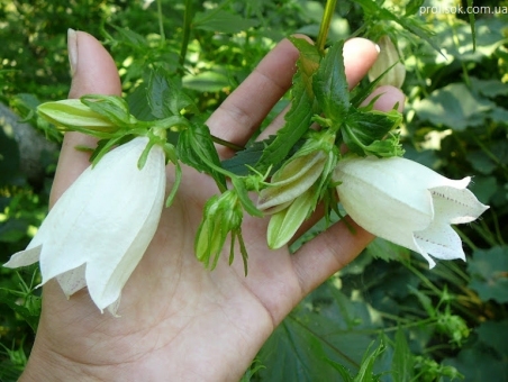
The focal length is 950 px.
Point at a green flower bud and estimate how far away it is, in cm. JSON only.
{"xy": [74, 116], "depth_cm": 27.0}
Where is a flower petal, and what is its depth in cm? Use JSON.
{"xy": [132, 232], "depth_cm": 26.2}
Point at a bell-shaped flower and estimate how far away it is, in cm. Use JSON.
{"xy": [101, 225], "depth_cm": 25.9}
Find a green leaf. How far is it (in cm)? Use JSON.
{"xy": [295, 111], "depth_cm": 27.5}
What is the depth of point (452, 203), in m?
0.282
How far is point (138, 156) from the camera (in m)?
0.265
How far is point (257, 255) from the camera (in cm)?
31.7
